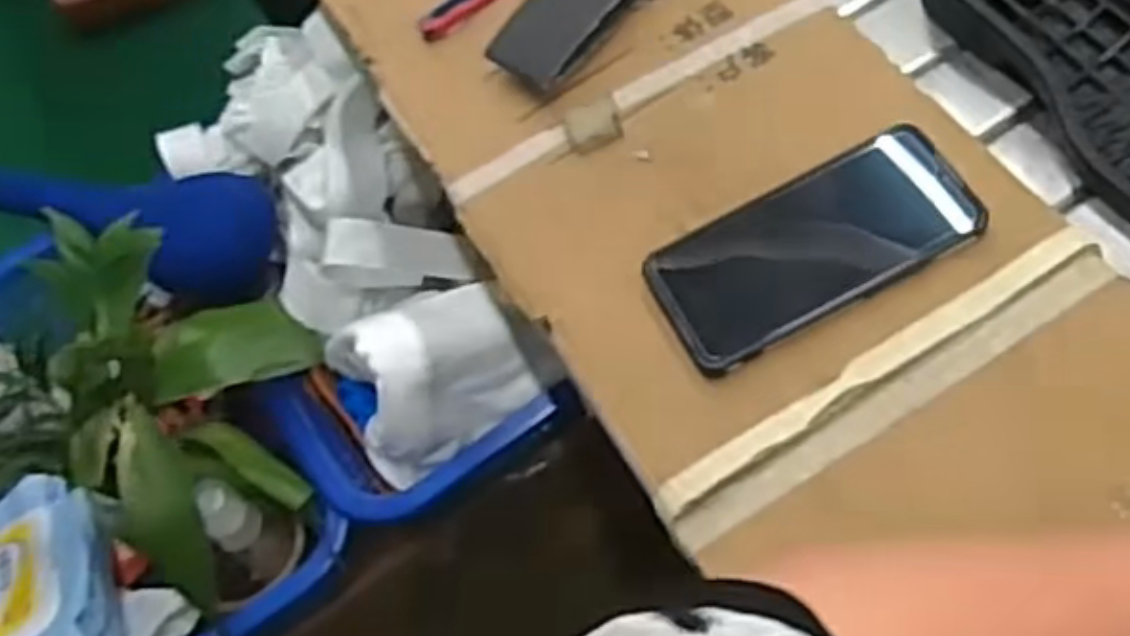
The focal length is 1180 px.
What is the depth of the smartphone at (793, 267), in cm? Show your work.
Opposite edges: (669, 324), (955, 171)
True size parallel to the image plane ≈ 16.5 cm
Size in the image = √((955 − 669)² + (324 − 171)²) = 324 px
Depth = focal length × true size / size in the image = 1180 × 16.5 / 324 = 60.1 cm
